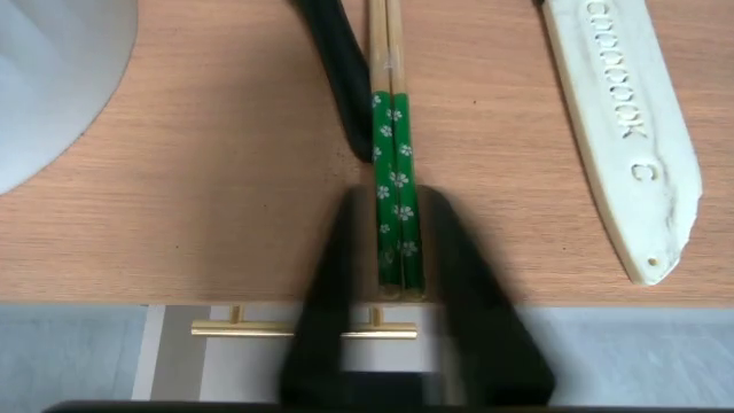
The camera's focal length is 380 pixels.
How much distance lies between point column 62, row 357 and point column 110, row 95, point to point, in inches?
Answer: around 37.9 in
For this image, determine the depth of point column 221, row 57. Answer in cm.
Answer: around 18.6 cm
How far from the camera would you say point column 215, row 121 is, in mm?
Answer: around 174 mm
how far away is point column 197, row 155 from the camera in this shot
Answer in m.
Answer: around 0.167 m
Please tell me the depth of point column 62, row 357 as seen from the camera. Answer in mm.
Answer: around 842 mm
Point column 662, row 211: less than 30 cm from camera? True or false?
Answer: true
